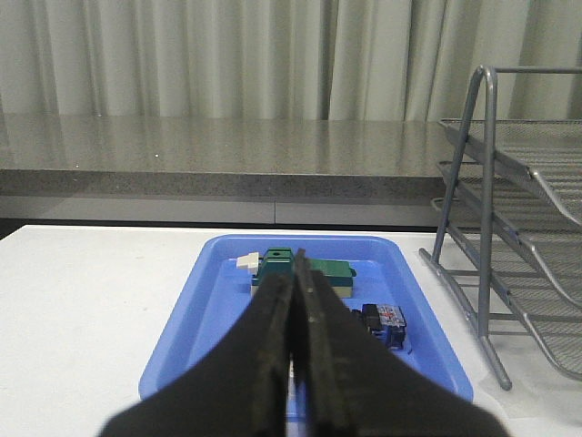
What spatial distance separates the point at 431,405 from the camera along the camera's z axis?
0.06 m

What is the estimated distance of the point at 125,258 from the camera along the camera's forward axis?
631mm

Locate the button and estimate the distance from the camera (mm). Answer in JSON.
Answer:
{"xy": [382, 320], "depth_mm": 437}

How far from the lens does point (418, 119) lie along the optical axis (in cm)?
129.4

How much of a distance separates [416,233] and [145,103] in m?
0.94

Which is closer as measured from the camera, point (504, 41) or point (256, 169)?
point (256, 169)

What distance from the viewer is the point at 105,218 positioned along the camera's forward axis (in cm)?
74.6

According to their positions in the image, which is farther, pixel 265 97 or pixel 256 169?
pixel 265 97

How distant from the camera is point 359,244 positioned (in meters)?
0.62

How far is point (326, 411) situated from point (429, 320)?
15.83 inches

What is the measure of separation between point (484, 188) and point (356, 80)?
915mm

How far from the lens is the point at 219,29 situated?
121.8cm

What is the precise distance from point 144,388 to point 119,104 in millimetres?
1094

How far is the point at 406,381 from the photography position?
6.9 centimetres

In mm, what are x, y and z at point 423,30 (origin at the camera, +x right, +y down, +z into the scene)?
(356, -453, 1214)

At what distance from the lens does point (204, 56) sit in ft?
4.12

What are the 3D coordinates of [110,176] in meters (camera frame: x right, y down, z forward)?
(-0.289, -0.035, 0.714)

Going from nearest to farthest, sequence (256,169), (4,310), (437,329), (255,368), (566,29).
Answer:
(255,368), (437,329), (4,310), (256,169), (566,29)
